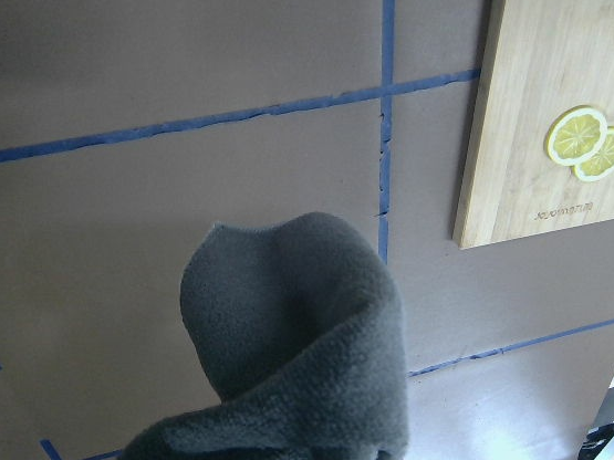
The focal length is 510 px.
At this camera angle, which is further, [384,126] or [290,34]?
[384,126]

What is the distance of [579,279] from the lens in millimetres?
653

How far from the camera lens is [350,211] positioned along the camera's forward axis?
0.498m

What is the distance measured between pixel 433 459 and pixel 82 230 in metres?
0.662

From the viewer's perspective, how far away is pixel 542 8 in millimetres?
412

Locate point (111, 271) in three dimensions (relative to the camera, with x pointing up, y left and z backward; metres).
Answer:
(-0.038, 0.177, -0.463)

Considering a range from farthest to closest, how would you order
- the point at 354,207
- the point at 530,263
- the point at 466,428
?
the point at 466,428 > the point at 530,263 > the point at 354,207

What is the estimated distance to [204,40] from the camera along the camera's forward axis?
1.226ft

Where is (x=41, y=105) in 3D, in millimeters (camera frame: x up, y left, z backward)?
(90, 191, -368)

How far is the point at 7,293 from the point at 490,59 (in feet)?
1.513

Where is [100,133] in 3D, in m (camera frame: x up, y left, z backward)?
(0.074, 0.158, -0.391)

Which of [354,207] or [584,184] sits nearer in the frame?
[354,207]

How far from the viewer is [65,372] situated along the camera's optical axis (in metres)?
0.516

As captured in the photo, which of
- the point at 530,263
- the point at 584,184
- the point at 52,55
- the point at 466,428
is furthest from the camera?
the point at 466,428

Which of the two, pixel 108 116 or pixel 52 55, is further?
pixel 108 116

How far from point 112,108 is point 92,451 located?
1.387 ft

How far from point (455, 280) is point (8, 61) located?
47.9cm

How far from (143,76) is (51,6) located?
72 mm

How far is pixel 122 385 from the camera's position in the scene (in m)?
0.548

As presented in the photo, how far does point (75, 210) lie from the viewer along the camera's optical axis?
421 millimetres

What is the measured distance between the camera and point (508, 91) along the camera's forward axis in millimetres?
448

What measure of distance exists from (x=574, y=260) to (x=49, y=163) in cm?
58.1

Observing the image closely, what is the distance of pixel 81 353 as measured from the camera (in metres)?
0.507
